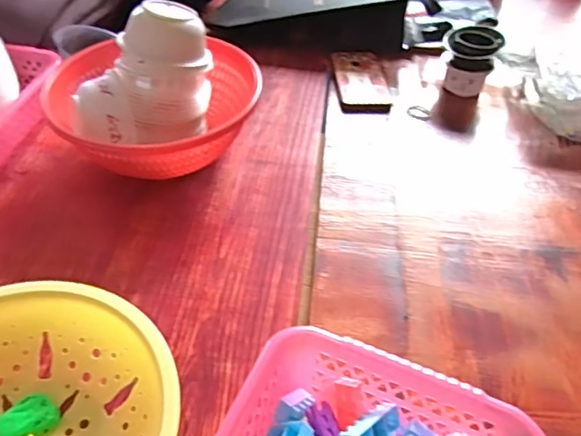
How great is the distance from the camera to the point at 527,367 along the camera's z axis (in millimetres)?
513

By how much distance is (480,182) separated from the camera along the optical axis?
692 mm

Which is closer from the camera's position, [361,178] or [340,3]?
[361,178]

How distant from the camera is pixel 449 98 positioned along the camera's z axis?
2.758 feet

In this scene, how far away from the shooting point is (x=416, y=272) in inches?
23.20

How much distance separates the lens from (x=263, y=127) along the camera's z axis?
0.763 metres

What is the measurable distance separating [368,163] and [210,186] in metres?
0.208

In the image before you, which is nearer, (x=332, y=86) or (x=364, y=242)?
(x=364, y=242)

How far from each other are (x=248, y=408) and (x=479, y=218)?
1.243ft

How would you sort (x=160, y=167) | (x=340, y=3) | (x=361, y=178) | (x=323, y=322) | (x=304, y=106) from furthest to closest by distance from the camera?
(x=340, y=3) → (x=304, y=106) → (x=361, y=178) → (x=160, y=167) → (x=323, y=322)

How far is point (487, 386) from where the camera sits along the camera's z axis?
49.4 cm

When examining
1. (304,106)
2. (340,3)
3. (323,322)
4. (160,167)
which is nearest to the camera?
(323,322)

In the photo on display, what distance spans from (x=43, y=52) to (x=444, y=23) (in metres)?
0.666

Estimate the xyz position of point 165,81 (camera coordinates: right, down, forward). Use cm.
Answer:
(-14.9, -16.3, 64.6)

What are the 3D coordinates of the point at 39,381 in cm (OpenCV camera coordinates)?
(-22.4, 14.6, 48.6)

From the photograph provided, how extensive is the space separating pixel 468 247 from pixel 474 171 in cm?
13.8

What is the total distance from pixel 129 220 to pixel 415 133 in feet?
1.339

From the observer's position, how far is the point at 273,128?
76.3cm

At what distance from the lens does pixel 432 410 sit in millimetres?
424

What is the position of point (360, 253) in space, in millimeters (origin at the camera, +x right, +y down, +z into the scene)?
(78, 39, 611)

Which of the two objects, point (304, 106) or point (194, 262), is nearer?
point (194, 262)

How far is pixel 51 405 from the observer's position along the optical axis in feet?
1.509

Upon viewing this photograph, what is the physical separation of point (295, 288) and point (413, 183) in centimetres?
22.5
